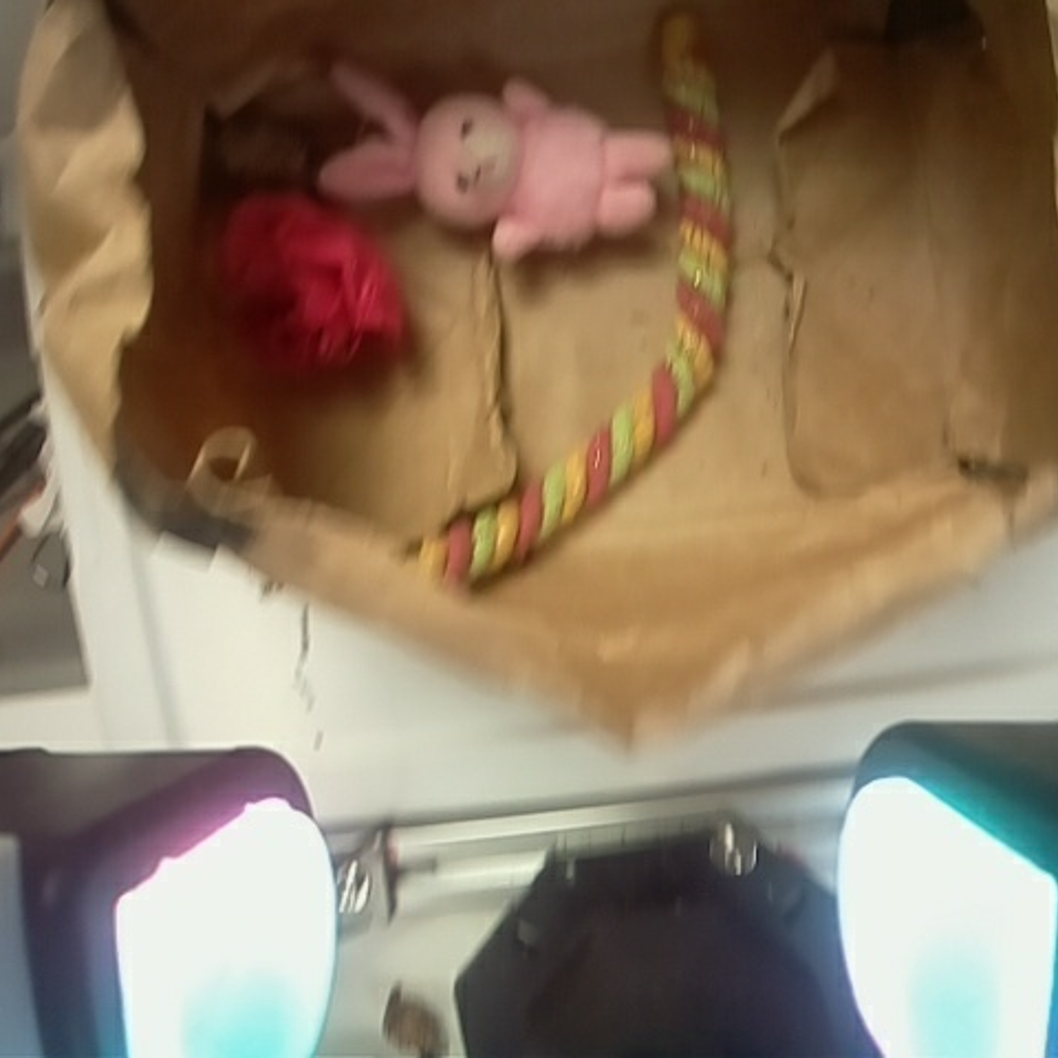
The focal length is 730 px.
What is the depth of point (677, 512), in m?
0.259
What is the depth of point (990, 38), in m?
0.206
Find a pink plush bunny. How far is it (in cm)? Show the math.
Pixel: (538, 170)
Edges: (374, 120), (649, 220)
Span in the image = √((649 − 374)² + (220 − 120)²) = 293 px
Physical span ≈ 9.4 cm
Distance from the camera = focal length × physical span / span in the image = 730 × 9.4 / 293 = 23.4 cm
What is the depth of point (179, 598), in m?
0.283
